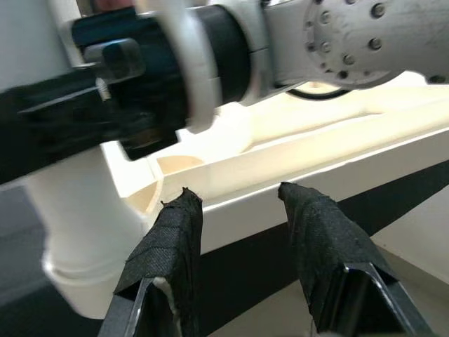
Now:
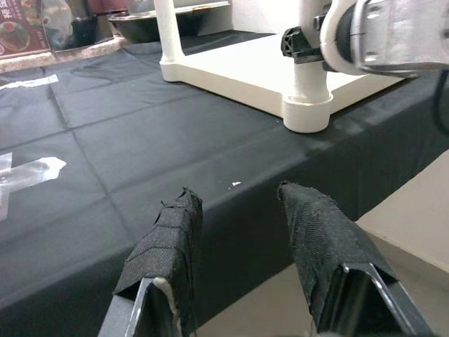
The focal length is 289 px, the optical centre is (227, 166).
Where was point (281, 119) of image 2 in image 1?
hidden
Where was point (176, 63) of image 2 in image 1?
hidden
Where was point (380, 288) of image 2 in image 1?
on the gripper
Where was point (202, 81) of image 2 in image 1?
hidden
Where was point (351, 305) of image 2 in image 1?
on the gripper
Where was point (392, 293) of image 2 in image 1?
on the gripper
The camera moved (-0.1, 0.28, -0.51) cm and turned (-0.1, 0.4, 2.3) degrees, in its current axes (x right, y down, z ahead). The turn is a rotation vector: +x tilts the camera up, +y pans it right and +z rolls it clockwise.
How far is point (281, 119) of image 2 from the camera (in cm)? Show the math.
Match in image 1: hidden, so can't triangulate
Depth ≈ 38.6 cm
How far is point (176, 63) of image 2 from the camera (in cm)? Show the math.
Match in image 1: hidden, so can't triangulate
Depth ≈ 56.1 cm
